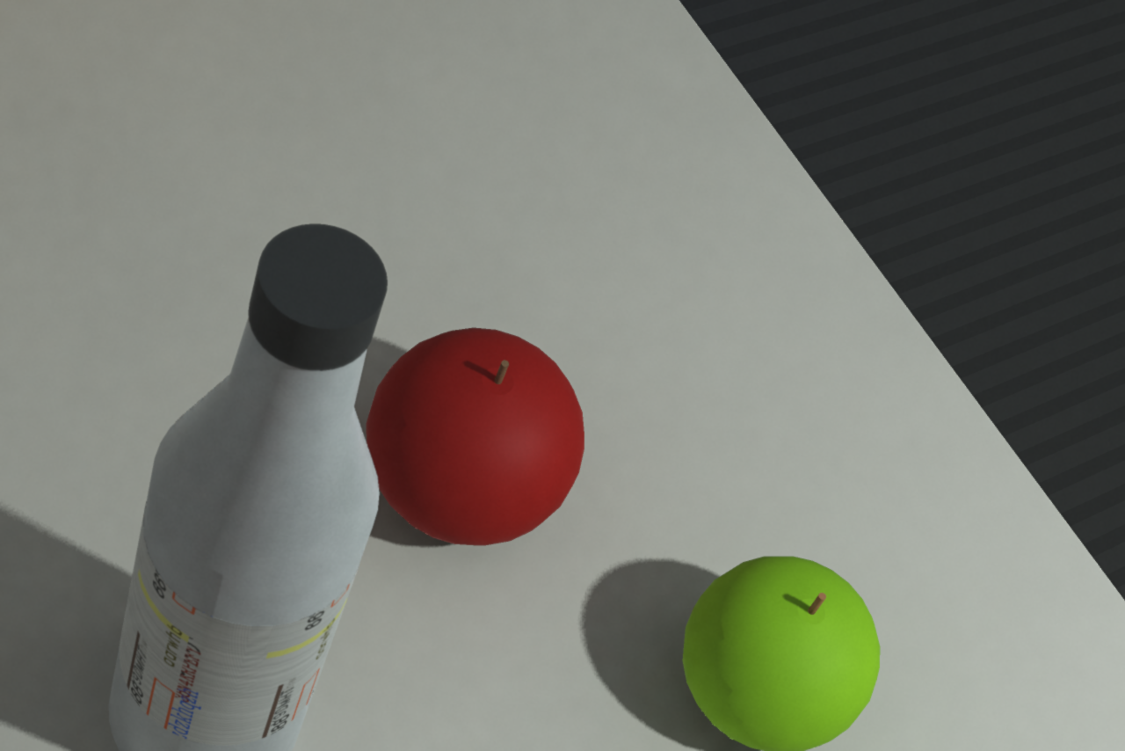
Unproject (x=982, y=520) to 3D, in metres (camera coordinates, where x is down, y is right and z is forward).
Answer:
(0.053, 0.155, 0.803)

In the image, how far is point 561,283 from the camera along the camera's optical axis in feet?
2.68

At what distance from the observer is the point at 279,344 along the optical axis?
50.1 cm

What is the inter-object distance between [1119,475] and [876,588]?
46.60 inches

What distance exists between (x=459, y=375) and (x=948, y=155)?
144.0cm

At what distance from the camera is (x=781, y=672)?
2.239 feet

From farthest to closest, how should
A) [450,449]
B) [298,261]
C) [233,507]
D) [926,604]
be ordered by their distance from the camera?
1. [926,604]
2. [450,449]
3. [233,507]
4. [298,261]

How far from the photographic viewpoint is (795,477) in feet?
2.60

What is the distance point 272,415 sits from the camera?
20.56 inches

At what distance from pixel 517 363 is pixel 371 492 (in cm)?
14.6

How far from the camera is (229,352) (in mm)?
762

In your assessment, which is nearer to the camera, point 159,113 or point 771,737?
point 771,737

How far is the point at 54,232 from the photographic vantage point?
2.532 ft

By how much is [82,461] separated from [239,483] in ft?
0.65

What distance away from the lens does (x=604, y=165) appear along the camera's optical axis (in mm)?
855

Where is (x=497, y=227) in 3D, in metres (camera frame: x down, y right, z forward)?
(-0.056, -0.025, 0.824)

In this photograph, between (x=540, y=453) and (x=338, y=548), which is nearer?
(x=338, y=548)
